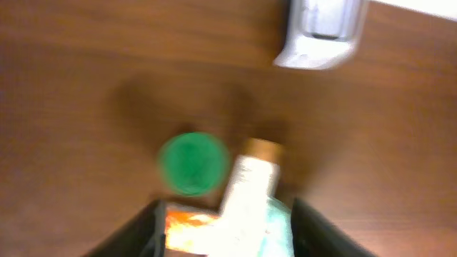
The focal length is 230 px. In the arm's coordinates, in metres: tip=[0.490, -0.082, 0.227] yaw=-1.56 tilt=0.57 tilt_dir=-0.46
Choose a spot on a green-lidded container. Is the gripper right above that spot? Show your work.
Green-lidded container: at (194, 155)
Going straight down, the gripper lands at: (187, 167)
Gap right in the image ≈ 0.007 m
Gap up in the image ≈ 0.012 m
Image right, in the arm's axes = (cos(yaw), sin(yaw)) = (cos(-1.56), sin(-1.56)) = (0.011, -1.000)
Image up, in the arm's axes = (-sin(yaw), cos(yaw)) = (1.000, 0.011)
Move = gap right × image right + gap up × image up = 0.007 × (0.011, -1.000) + 0.012 × (1.000, 0.011) = (0.012, -0.007) m
Goal = tip + move = (0.490, -0.082) + (0.012, -0.007) = (0.502, -0.089) m
Distance to move = √(0.012² + (-0.007)²) = 0.014 m
Lined up (within 0.02 m)? 0.014 < 0.02, so yes
